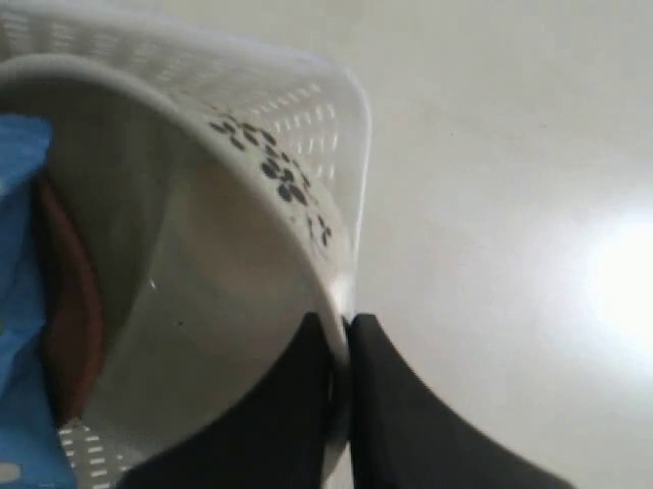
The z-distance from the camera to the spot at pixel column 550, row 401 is 35 centimetres.
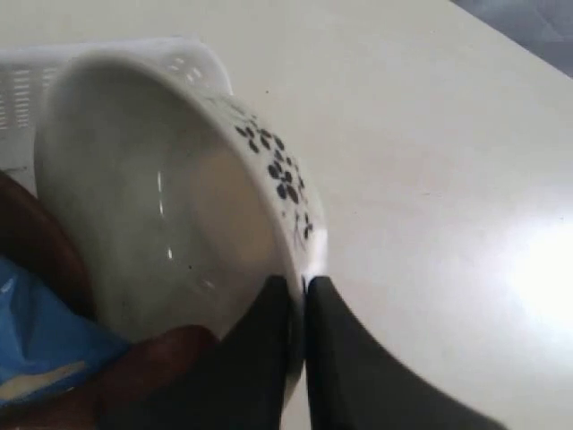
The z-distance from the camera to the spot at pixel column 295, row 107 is 30 centimetres.
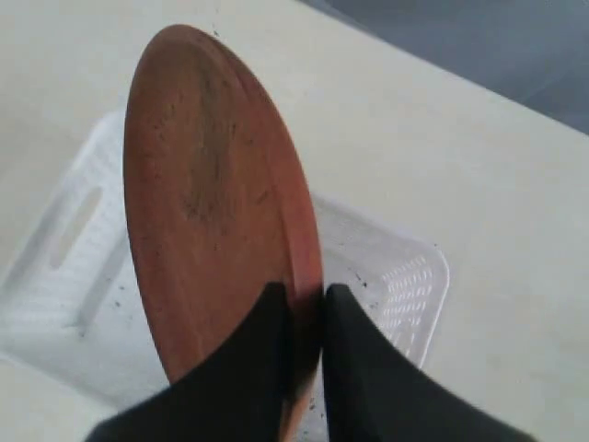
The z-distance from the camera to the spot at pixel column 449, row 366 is 33 centimetres.
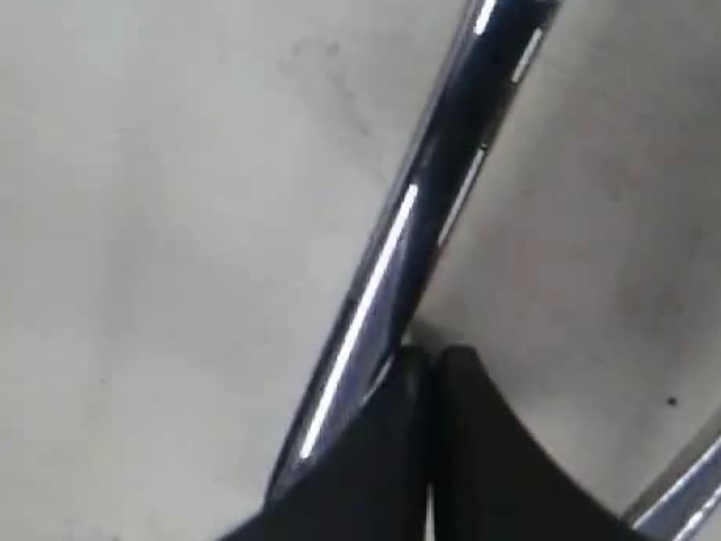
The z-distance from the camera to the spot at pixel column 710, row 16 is 9 centimetres.
